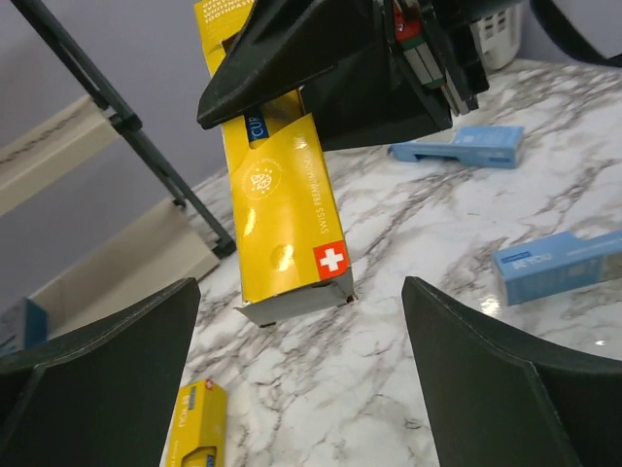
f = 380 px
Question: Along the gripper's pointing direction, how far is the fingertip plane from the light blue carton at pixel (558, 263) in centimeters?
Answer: about 9.4 cm

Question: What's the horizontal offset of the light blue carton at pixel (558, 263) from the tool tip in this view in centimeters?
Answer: right by 19.9 cm

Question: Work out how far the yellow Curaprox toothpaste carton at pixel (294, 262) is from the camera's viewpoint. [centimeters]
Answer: about 11.5 cm

